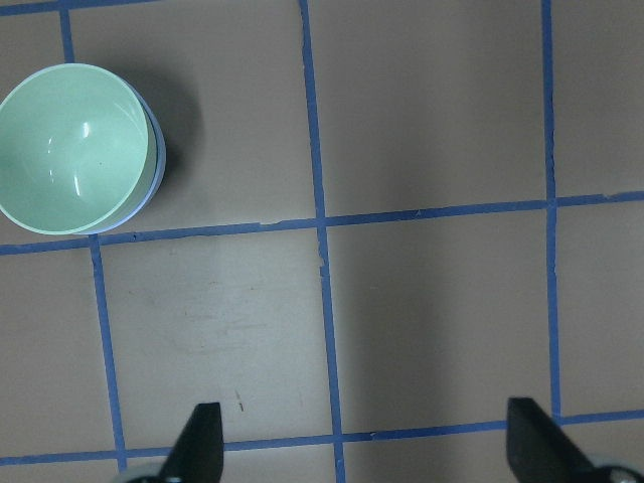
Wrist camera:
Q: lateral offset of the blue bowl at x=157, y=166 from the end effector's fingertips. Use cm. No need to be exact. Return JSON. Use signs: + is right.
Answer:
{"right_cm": -17}
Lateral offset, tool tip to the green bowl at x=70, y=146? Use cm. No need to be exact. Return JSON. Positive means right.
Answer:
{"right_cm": -27}
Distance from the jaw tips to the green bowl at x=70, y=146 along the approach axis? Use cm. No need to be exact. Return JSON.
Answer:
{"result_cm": 32}
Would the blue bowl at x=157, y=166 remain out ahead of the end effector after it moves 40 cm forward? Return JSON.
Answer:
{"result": false}
